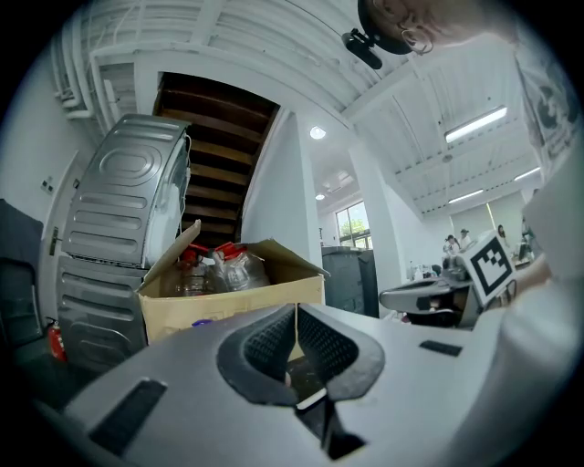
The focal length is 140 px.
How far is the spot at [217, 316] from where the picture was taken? I'd say 272 millimetres.
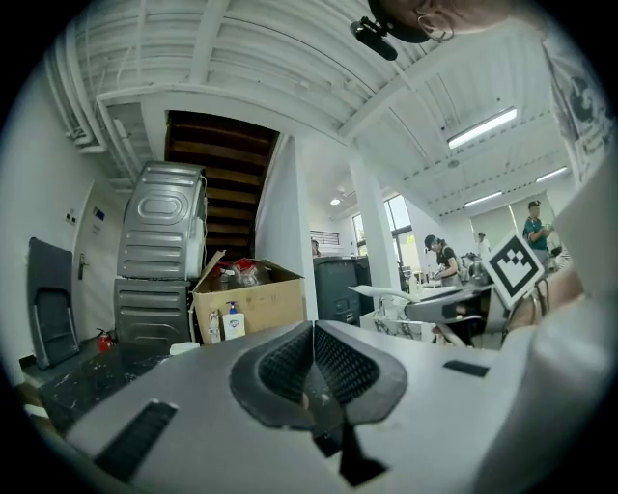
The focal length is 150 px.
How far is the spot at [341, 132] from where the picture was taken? I'd say 1537 millimetres.
